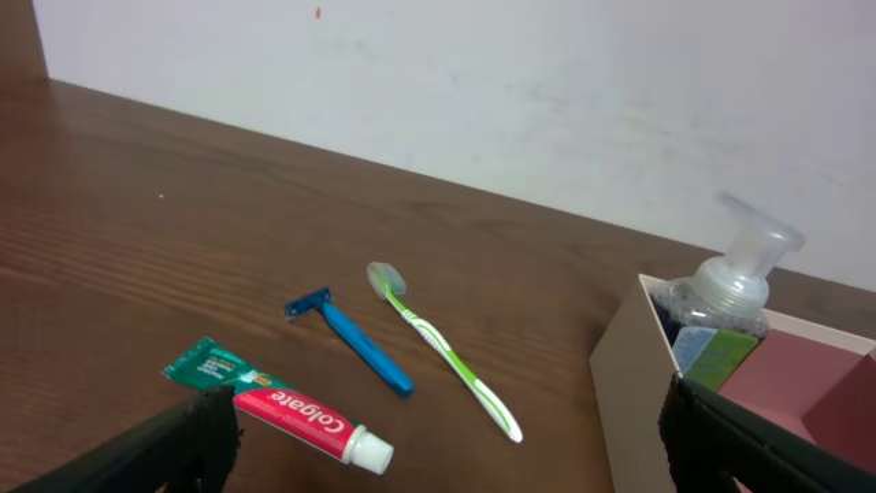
If we only count the gripper's forward direction, how far is the soap bottle at (732, 280) from the fingertips, in cm? Answer: 17.3 cm
how far till the fingertips are even with the green toothbrush at (445, 351)
Measure in cm. Answer: 19.7 cm
How far above or below the gripper's pointing line is the toothpaste tube at (281, 406) in the wrist camera image, in cm? Answer: down by 12.2 cm
Find the distance between the blue razor at (349, 340) and the camera. Measure in cm. Answer: 32.1 cm
